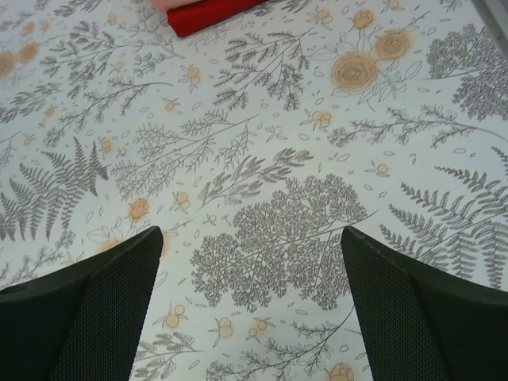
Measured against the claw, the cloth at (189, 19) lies left.
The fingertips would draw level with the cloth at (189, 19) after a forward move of 255 mm.
